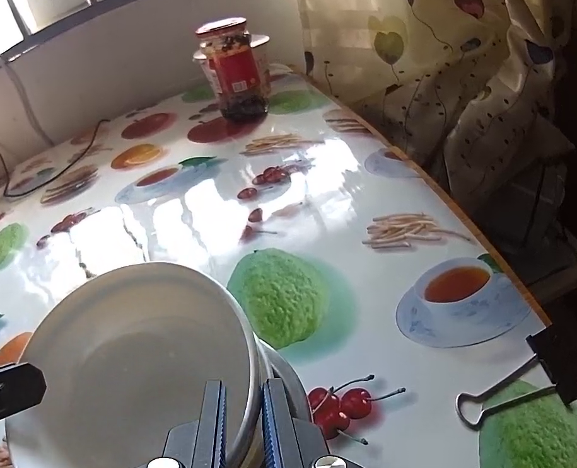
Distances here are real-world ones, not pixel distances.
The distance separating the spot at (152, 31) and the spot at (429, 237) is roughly 59 cm.
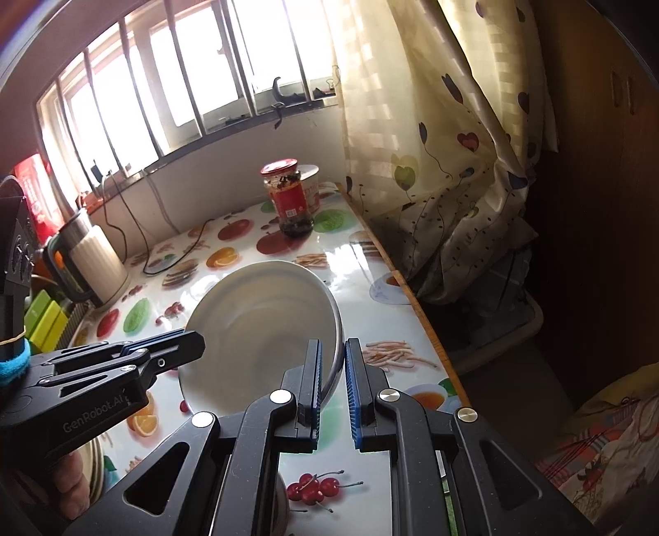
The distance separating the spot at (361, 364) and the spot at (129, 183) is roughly 78 cm.
